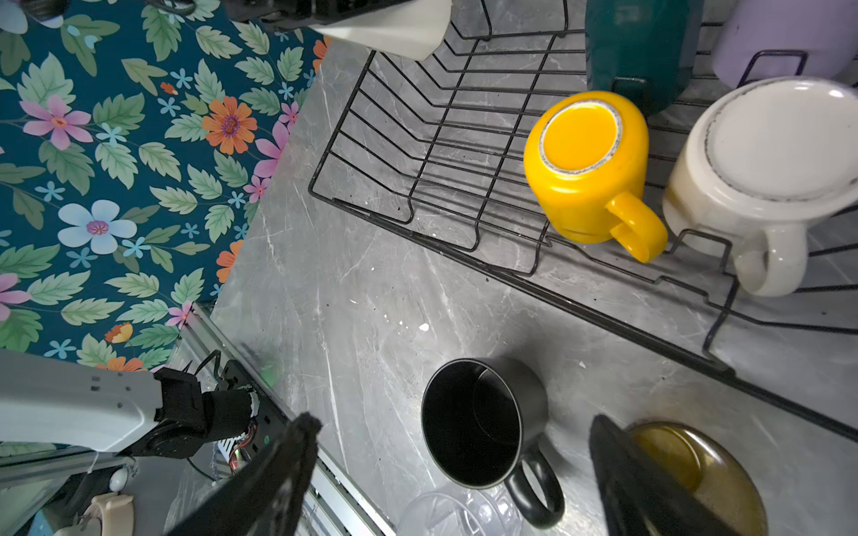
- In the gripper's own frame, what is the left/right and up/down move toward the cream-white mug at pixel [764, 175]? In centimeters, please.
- Go 17.3 centimeters to the right and 5.2 centimeters up.
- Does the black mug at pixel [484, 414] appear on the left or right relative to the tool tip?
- Looks like right.
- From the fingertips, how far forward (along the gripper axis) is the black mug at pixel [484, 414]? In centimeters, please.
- Something like 14.1 centimeters.
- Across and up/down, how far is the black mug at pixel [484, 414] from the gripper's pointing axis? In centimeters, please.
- The sideways and vertical offset from the gripper's axis to the black mug at pixel [484, 414] is 3.8 centimeters to the right and 17.8 centimeters down.
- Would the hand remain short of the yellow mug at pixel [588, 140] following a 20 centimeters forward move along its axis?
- no
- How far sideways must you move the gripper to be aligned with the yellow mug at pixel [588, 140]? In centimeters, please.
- It comes to 9.3 centimeters to the right.
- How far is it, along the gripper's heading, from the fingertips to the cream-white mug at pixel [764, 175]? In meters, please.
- About 0.101 meters, forward only.
